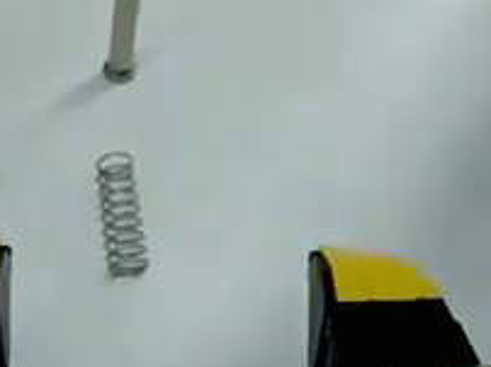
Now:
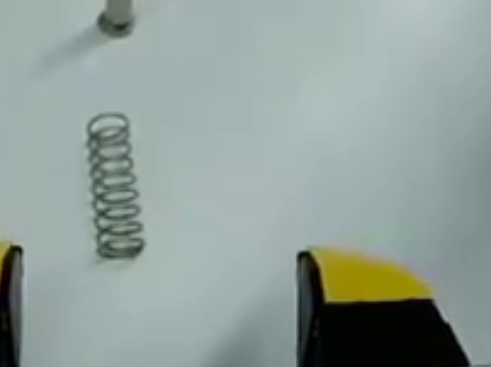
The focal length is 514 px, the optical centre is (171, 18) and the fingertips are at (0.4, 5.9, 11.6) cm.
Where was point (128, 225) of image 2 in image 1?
[134, 247]
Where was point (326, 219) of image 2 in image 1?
[323, 233]
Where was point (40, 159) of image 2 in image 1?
[55, 193]
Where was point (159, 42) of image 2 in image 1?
[161, 84]
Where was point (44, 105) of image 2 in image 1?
[57, 146]
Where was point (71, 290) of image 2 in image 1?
[83, 305]
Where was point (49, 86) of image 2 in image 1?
[61, 128]
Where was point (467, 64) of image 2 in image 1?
[446, 94]
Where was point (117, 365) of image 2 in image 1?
out of view
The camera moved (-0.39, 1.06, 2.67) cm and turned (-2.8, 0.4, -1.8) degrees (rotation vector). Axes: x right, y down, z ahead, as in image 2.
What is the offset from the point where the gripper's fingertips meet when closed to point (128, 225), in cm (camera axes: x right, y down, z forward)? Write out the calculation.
Same point in image 1: (134, 247)
Lens distortion: too large to triangulate
Estimated depth ≈ 16.2 cm
Right of the camera ≈ -1.4 cm
Down from the camera ≈ 6.9 cm
Offset = (right, down, depth) − fingertips = (-1.4, 6.9, 16.2) − (0.4, 5.9, 11.6) = (-1.8, 1.0, 4.6) cm
Between the fingers? no
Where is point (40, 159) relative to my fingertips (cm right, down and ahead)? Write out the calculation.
Same point in image 1: (55, 193)
Lens distortion: too large to triangulate
Estimated depth ≈ 17.7 cm
Right of the camera ≈ -4.7 cm
Down from the camera ≈ 5.1 cm
Offset = (right, down, depth) − fingertips = (-4.7, 5.1, 17.7) − (0.4, 5.9, 11.6) = (-5.1, -0.8, 6.1) cm
Between the fingers? no
